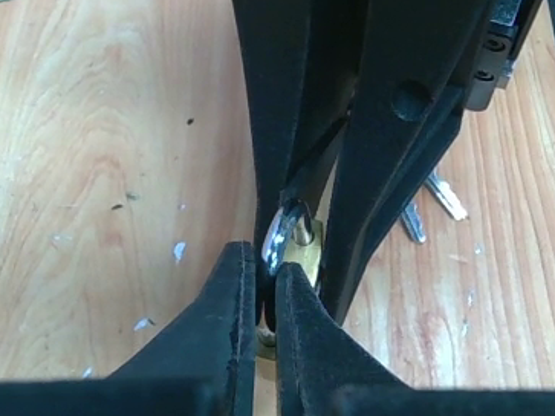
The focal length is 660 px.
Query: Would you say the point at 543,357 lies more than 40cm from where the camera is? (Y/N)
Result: N.
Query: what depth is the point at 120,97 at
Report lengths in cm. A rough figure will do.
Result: Measured from the camera, the point at 120,97 is 24cm away.
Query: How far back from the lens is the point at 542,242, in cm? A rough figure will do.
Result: The distance between the lens and the point at 542,242 is 22cm.
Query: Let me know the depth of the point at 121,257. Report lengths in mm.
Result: The point at 121,257 appears at a camera distance of 212mm.
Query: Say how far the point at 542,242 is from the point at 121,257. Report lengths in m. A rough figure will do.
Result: A string stretched from the point at 542,242 to the point at 121,257 would measure 0.14m.
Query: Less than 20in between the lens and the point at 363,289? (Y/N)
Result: Y.
